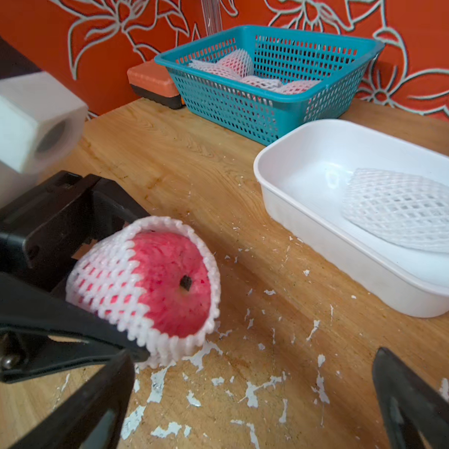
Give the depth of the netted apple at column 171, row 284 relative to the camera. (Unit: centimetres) approximately 13.9 cm
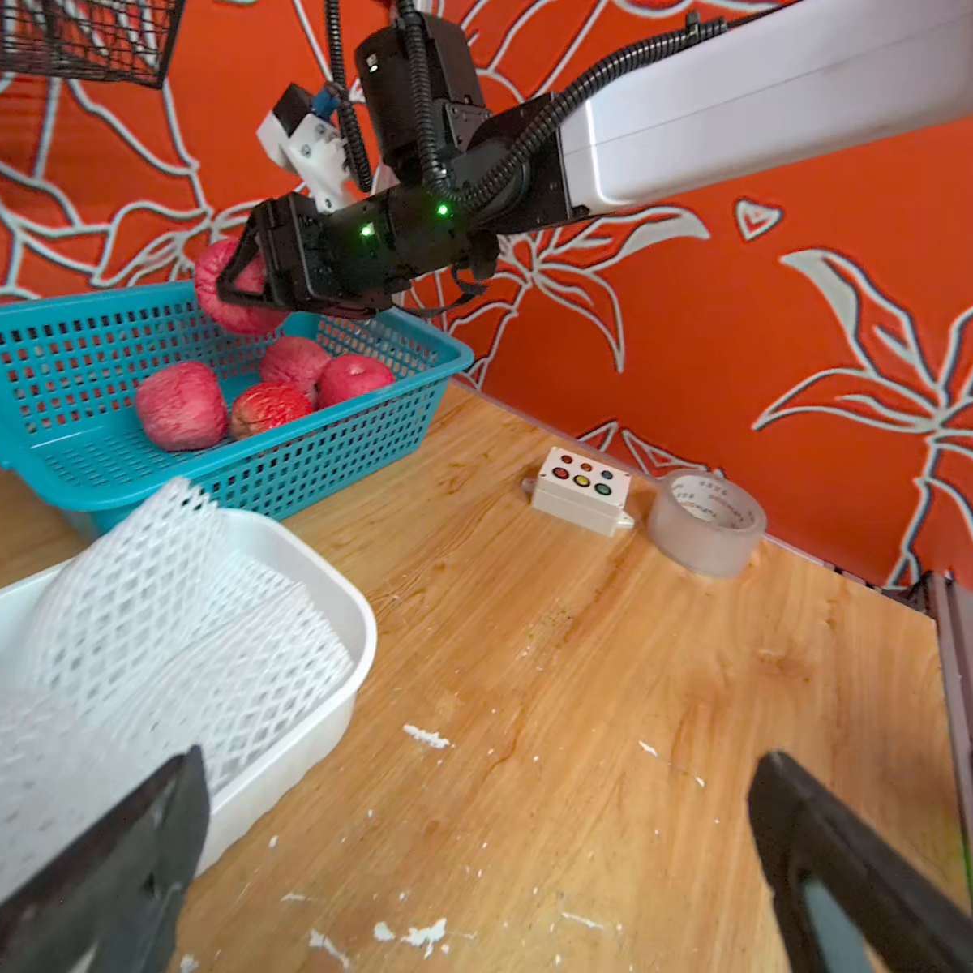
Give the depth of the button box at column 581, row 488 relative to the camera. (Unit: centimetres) approximately 50.0 cm
